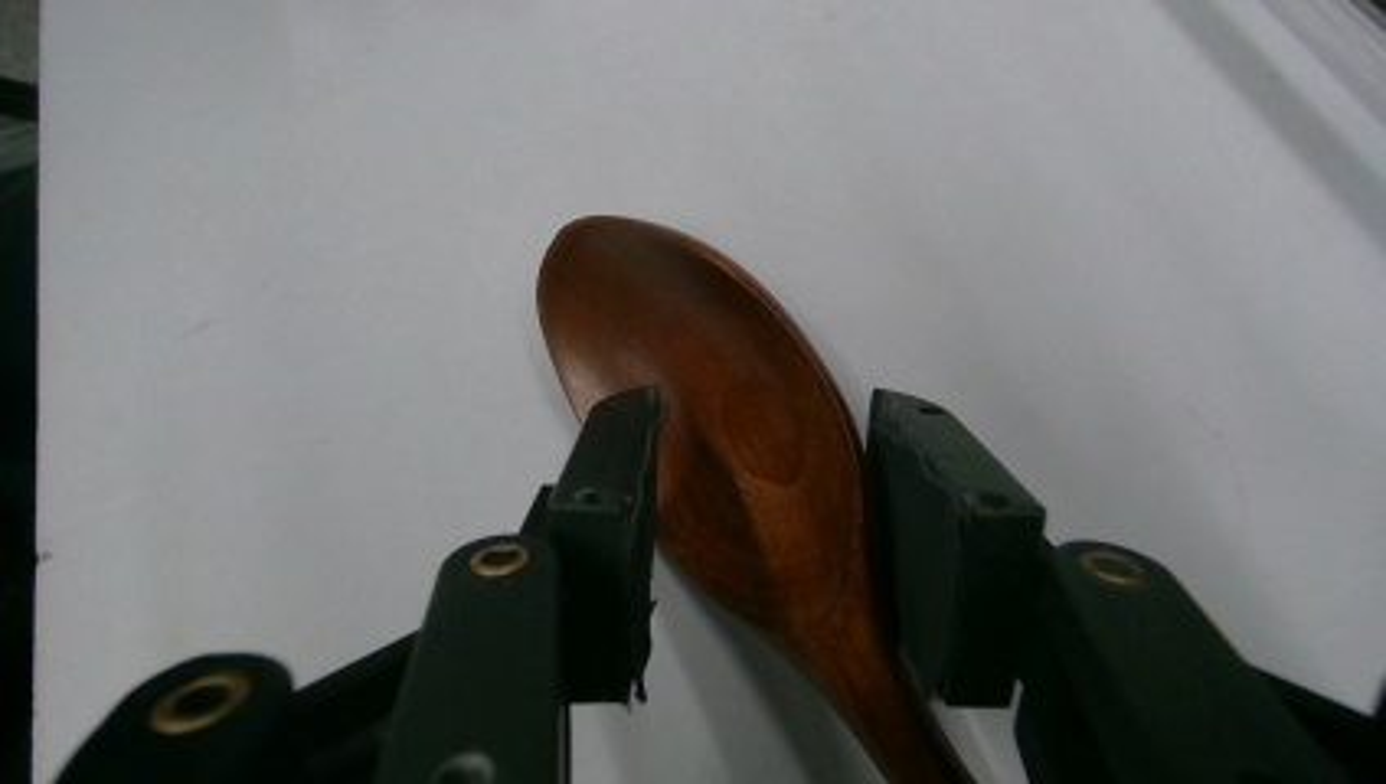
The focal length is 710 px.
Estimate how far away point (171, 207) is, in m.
0.145
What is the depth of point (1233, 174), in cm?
12.6
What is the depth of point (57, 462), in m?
0.125
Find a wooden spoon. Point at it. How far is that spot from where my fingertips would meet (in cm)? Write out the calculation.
Where the fingertips would meet: at (747, 446), depth ≈ 11.2 cm
Wooden spoon: at (655, 315), depth ≈ 9.6 cm
Forward = object depth - fingertip depth = 9.6 - 11.2 = -1.6 cm
Right of the fingertips ≈ -1.4 cm
Down from the fingertips ≈ -1.9 cm
Total distance = √(forward² + right² + down²) = √((-1.6)² + (-1.4)² + (-1.9)²) = 2.9 cm
